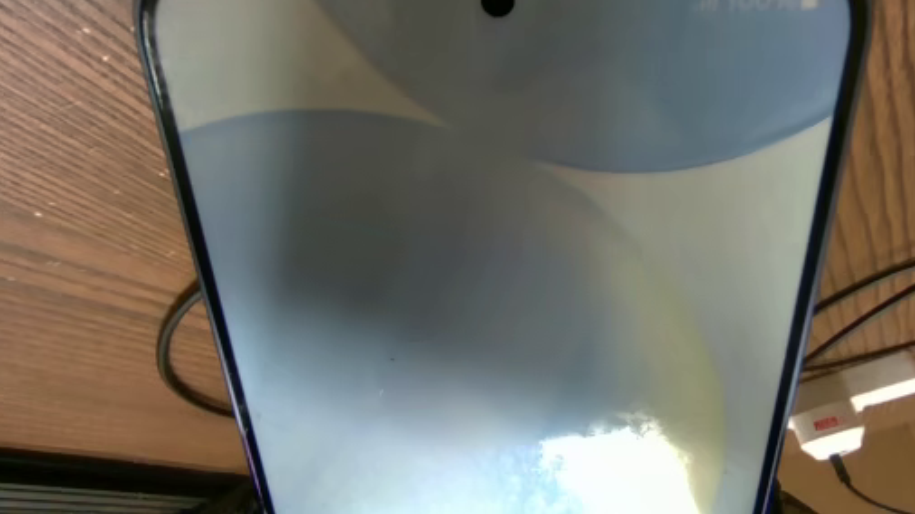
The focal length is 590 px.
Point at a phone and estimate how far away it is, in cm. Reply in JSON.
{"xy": [507, 169], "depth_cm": 6.0}
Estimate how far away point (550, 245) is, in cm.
6.4
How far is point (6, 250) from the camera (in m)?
0.182
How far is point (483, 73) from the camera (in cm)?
5.7
